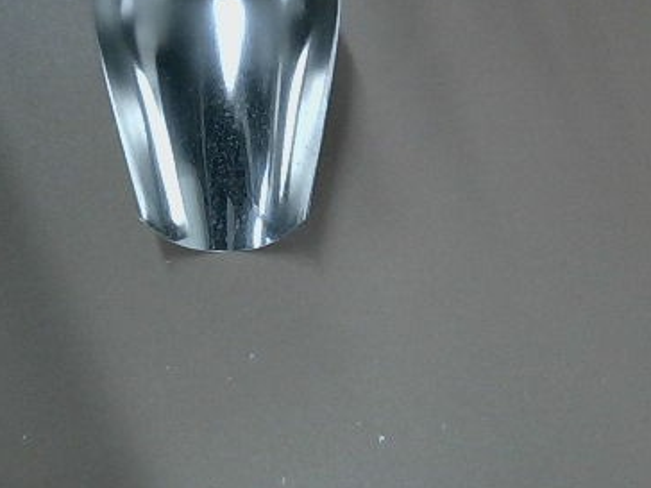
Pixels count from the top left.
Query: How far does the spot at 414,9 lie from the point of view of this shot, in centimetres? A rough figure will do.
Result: 36
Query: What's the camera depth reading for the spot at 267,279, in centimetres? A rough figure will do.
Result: 35
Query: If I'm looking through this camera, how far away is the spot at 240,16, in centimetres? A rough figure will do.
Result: 32
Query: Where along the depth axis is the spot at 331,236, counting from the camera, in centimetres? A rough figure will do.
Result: 36
